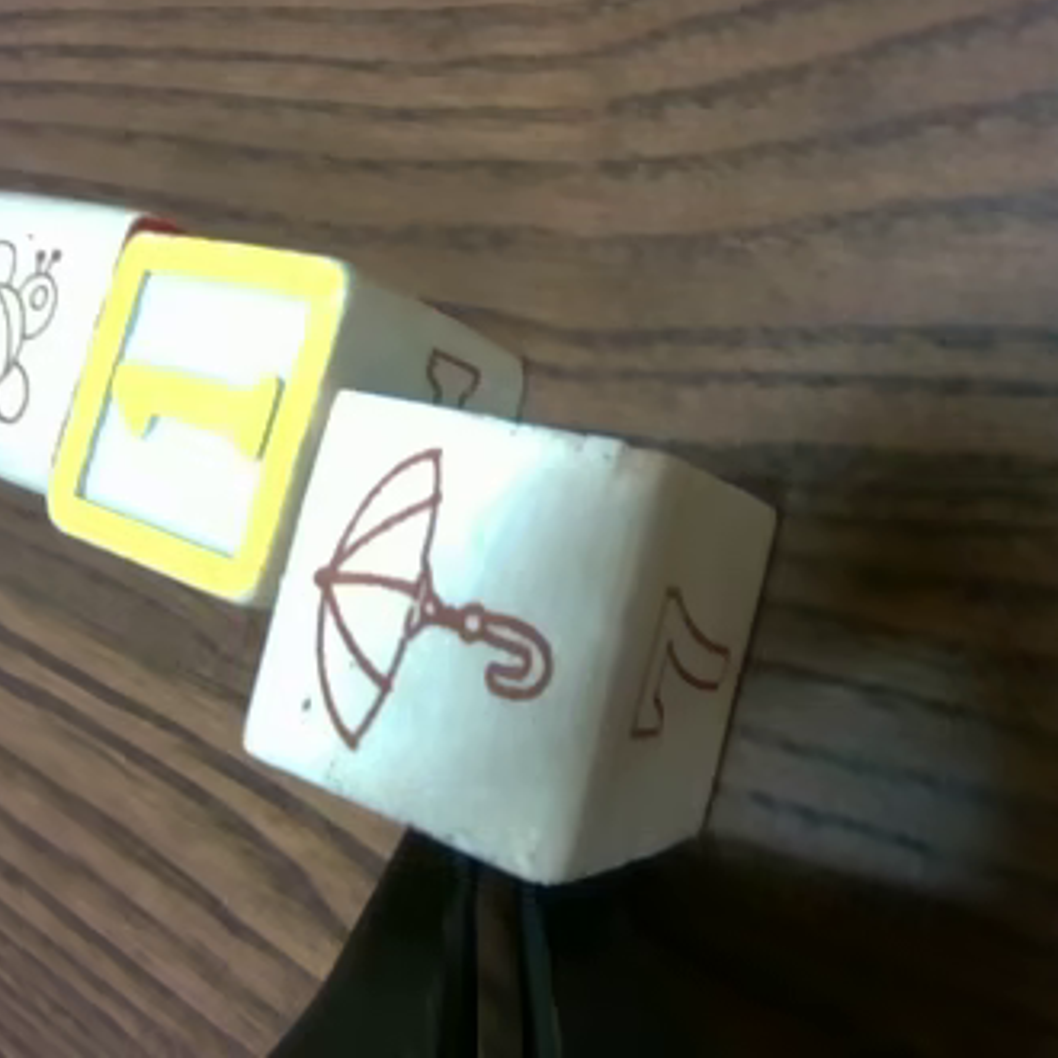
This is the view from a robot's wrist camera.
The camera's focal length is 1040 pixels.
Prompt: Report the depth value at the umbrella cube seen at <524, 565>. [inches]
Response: Roughly 2.9 in.

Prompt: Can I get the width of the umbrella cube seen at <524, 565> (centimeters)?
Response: My estimate is 3.8 cm.

